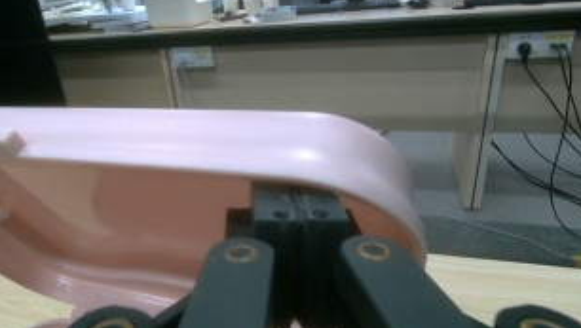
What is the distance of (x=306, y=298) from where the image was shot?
0.266ft

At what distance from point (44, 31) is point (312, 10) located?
960 mm

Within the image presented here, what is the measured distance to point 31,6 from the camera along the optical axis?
117.8cm

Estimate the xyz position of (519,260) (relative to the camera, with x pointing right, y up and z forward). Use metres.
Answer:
(0.710, -0.303, 1.375)

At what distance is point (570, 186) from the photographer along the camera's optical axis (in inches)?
68.34

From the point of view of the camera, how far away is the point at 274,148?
95mm

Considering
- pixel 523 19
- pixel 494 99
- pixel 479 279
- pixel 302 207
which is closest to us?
pixel 302 207

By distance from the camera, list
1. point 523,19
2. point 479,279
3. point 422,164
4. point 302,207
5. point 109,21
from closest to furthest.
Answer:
point 302,207 < point 479,279 < point 523,19 < point 109,21 < point 422,164

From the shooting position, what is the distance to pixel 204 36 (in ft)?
4.761

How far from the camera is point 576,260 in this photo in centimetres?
135.7

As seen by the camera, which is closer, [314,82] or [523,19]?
[523,19]

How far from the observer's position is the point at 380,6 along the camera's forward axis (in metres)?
1.581

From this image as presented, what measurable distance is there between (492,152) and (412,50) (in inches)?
32.55

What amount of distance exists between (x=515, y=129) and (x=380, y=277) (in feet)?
5.304

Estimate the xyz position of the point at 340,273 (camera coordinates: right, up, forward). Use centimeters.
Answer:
(0.8, -1.9, 7.3)

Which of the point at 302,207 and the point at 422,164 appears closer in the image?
the point at 302,207

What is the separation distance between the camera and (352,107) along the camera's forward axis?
162.7 cm

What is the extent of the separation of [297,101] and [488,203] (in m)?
0.837

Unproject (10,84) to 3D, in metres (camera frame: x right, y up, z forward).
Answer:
(-0.927, 0.264, 1.266)

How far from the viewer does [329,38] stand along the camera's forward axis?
1.354 m

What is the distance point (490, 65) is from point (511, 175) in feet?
2.053

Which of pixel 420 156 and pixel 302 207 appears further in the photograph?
pixel 420 156
